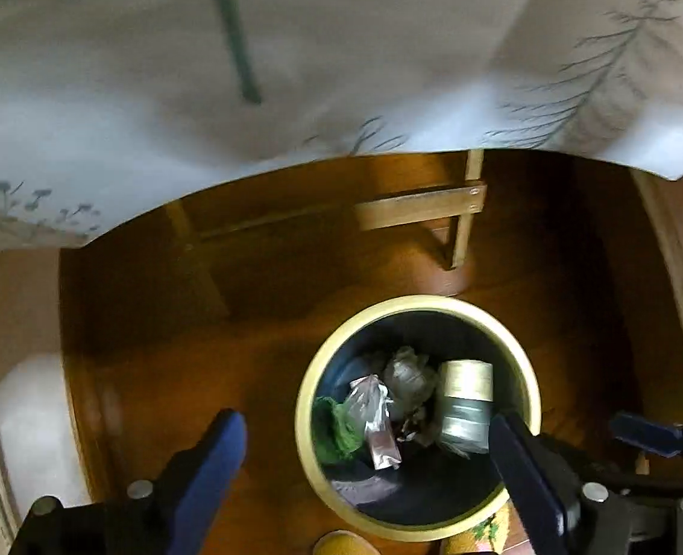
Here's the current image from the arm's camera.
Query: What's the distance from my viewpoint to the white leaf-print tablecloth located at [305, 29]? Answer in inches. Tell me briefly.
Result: Looking through the camera, the white leaf-print tablecloth located at [305, 29] is about 2.7 in away.
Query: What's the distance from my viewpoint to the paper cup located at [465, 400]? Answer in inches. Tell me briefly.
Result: Looking through the camera, the paper cup located at [465, 400] is about 15.5 in away.
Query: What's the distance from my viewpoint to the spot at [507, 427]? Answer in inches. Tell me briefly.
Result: Looking through the camera, the spot at [507, 427] is about 3.6 in away.
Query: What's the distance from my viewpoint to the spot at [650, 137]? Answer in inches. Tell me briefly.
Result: Looking through the camera, the spot at [650, 137] is about 4.8 in away.
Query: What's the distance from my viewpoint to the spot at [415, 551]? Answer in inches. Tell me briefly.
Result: Looking through the camera, the spot at [415, 551] is about 19.0 in away.
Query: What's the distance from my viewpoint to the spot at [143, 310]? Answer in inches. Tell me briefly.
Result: Looking through the camera, the spot at [143, 310] is about 22.5 in away.
